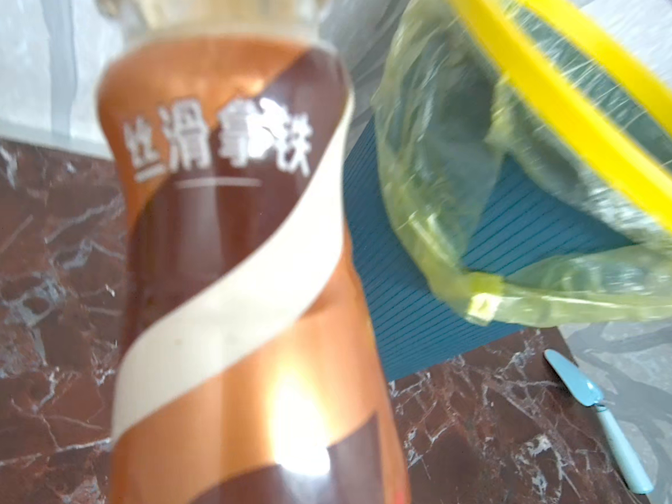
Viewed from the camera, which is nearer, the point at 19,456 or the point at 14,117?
the point at 19,456

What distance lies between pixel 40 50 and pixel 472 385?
60.1cm

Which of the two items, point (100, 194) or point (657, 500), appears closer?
point (100, 194)

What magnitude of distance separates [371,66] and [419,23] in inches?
9.16

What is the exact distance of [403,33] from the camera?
0.904 feet

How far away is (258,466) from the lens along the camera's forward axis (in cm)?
5.0

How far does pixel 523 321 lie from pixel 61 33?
0.447 meters

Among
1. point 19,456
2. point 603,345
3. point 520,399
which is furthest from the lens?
point 603,345

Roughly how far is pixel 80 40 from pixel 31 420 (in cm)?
32.5

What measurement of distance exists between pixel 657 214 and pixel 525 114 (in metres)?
0.071

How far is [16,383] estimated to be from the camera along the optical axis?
250 millimetres

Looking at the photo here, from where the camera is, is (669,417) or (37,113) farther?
(669,417)

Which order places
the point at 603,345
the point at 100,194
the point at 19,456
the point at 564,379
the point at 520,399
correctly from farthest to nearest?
the point at 603,345
the point at 564,379
the point at 520,399
the point at 100,194
the point at 19,456

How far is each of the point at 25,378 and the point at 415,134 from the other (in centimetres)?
32.6

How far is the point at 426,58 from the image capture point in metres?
0.257

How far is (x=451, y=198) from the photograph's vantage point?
0.259m

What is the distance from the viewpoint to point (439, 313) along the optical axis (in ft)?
1.028

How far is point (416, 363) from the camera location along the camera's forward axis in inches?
15.07

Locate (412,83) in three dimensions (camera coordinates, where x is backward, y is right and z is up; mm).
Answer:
(-267, 46, 99)

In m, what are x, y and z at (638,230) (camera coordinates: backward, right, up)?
(-0.206, 0.137, 0.008)

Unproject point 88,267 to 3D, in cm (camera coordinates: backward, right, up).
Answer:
(-32.7, -23.0, -1.4)

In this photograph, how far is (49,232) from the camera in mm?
324

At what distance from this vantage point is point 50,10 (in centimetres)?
32.5
